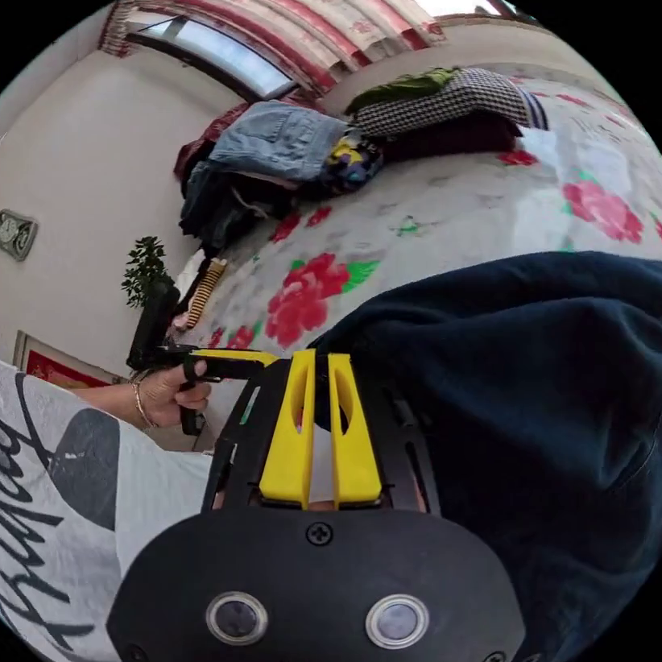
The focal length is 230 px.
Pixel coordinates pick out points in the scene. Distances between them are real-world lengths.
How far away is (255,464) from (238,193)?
1021 millimetres

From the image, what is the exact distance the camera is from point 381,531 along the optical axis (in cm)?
4.0

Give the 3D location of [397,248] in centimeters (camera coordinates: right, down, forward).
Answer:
(11.4, -14.2, 37.2)

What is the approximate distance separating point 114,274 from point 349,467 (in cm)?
211.4

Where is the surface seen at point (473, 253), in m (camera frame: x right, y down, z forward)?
(0.201, -0.113, 0.279)

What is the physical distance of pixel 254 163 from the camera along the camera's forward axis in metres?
0.57

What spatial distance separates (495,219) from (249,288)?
0.66 m

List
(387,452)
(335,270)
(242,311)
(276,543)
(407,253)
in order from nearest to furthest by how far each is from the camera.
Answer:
(276,543)
(387,452)
(407,253)
(335,270)
(242,311)

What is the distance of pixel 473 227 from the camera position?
298mm

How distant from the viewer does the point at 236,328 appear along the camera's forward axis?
61.4cm

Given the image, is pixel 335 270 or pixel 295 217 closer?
pixel 335 270

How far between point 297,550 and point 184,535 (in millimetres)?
29

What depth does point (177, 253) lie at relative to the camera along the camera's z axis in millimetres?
1577

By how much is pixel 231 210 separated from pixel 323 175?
0.60m

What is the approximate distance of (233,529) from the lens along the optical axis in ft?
0.12

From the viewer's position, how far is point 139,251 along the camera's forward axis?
44.05 inches

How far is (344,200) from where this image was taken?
58.1cm

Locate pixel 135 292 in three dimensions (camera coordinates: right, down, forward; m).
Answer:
(-1.251, -0.290, 1.127)

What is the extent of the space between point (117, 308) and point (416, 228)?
2.04 metres

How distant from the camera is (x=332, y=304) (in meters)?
0.40

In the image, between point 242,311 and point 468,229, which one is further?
point 242,311

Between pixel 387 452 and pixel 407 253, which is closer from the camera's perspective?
pixel 387 452

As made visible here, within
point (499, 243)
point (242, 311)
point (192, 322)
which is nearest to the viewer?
point (499, 243)
